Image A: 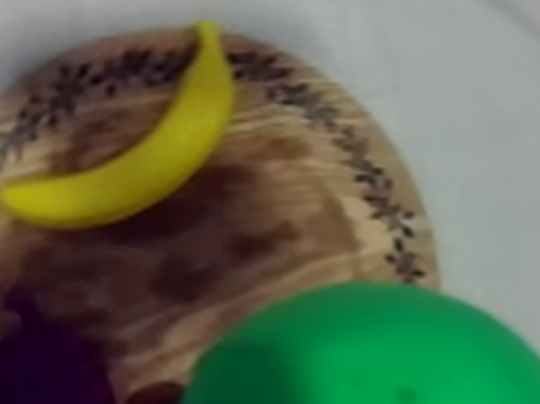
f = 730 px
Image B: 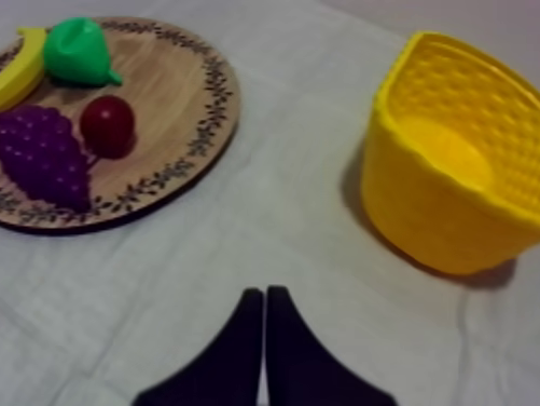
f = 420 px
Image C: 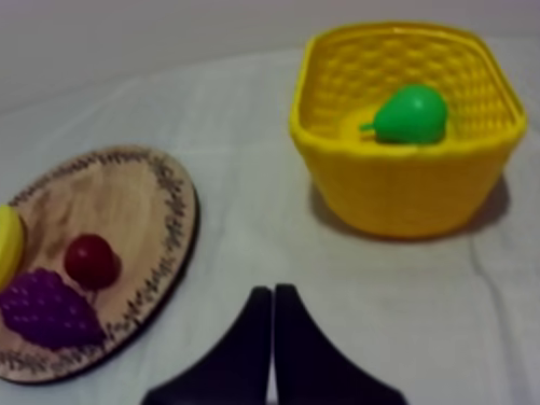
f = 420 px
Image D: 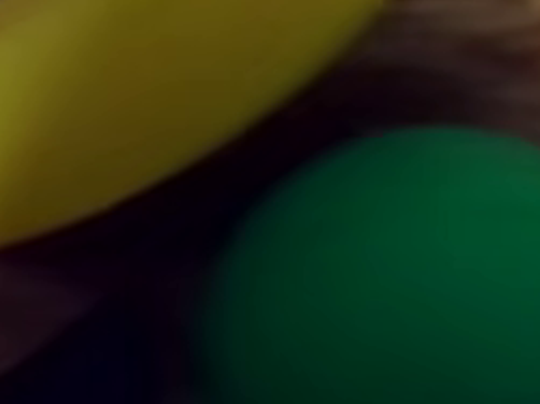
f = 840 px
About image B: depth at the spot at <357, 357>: 0.273 m
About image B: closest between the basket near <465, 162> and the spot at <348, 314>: the spot at <348, 314>
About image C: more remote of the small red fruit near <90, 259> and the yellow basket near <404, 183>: the small red fruit
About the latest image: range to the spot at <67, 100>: 0.097 m
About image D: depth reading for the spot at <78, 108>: 0.098 m
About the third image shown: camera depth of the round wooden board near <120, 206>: 0.425 m
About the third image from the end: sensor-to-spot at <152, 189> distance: 0.311 m
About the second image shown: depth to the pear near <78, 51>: 0.351 m
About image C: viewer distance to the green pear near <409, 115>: 0.382 m
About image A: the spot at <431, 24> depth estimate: 0.446 m
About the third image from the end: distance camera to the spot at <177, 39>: 0.440 m
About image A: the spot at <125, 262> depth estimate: 0.392 m
